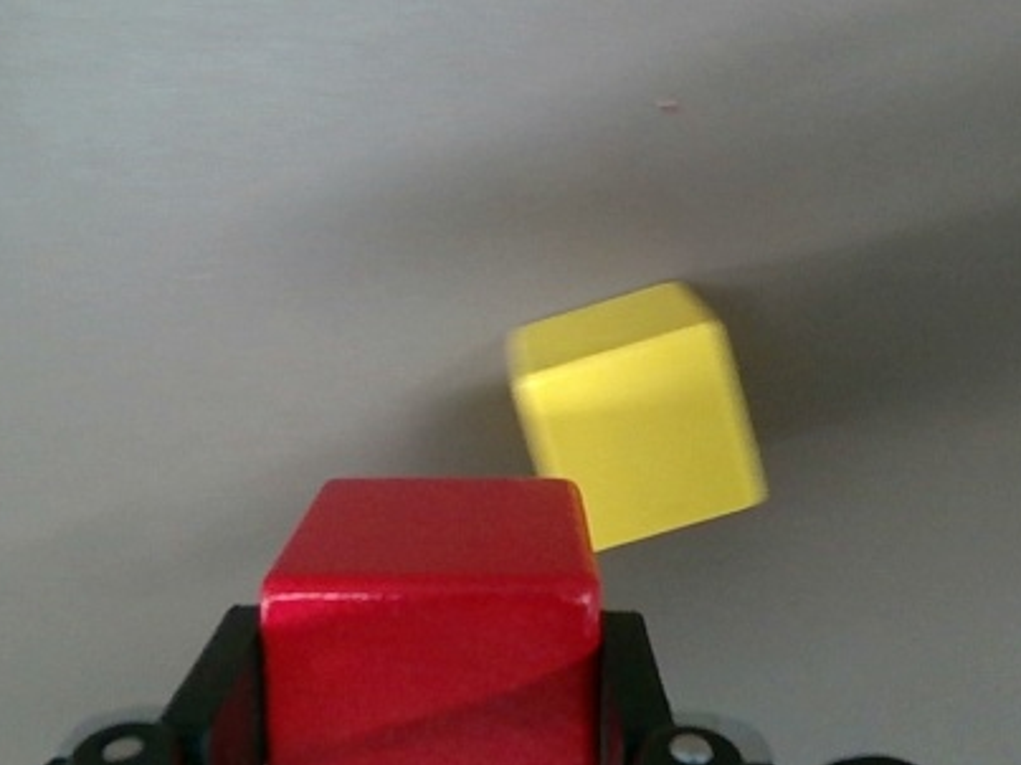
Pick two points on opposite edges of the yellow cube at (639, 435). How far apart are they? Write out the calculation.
Physical size: about 6.4 cm
Endpoints: (601, 303), (667, 529)
Size in the image = sqrt((667 - 601)^2 + (529 - 303)^2) = 235 px
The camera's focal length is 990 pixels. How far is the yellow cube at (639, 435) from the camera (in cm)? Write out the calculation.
Distance from the camera = focal length * physical size / size in the image = 990 * 6.4 / 235 = 27.0 cm
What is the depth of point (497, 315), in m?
0.288
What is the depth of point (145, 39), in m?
0.268
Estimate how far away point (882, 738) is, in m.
0.325
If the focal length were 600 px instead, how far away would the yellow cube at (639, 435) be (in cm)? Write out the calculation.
Distance from the camera = focal length * physical size / size in the image = 600 * 6.4 / 235 = 16.3 cm
